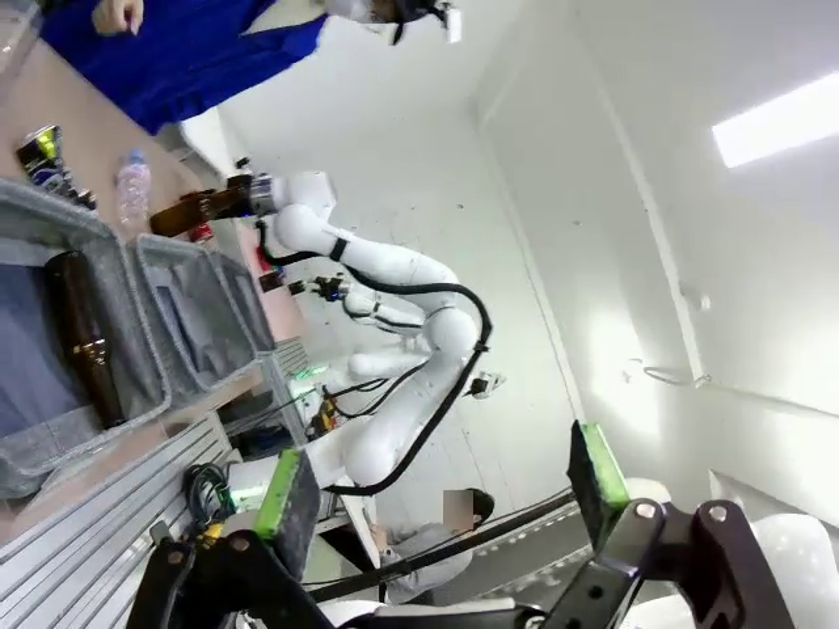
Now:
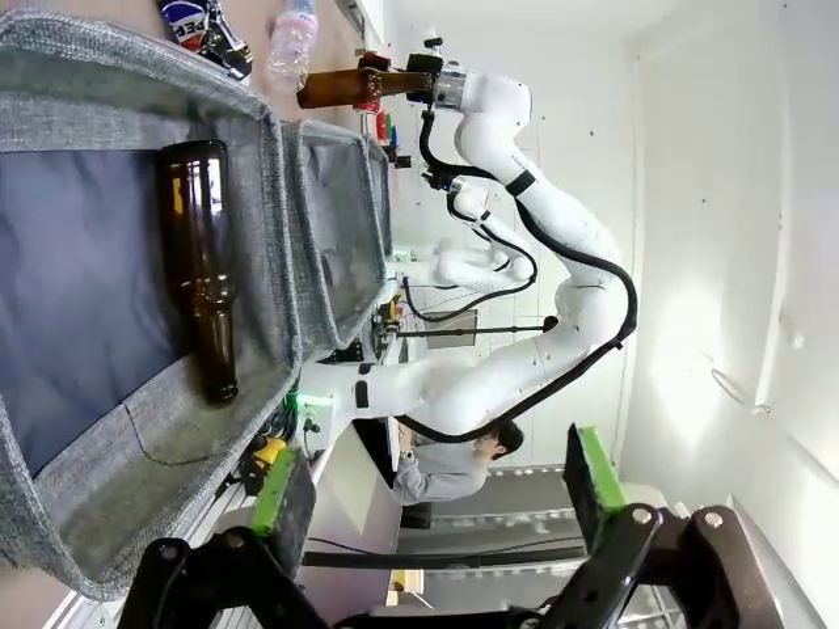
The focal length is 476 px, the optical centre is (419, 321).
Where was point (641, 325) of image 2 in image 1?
[572, 359]
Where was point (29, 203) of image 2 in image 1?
out of view
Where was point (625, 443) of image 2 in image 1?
hidden
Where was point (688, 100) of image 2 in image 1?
[532, 140]
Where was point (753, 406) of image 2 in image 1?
[693, 382]
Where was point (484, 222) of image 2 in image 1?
[377, 313]
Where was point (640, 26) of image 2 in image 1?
[471, 91]
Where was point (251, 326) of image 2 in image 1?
[134, 383]
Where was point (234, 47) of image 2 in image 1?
[80, 193]
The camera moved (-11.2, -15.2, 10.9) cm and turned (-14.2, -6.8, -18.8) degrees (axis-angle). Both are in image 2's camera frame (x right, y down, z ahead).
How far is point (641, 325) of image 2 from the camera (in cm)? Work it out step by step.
In image 1: (572, 359)
Lens distortion: too large to triangulate
Depth ~ 336.0 cm
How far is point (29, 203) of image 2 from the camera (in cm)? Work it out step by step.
In image 1: out of view, so can't triangulate
Depth ~ 17.2 cm
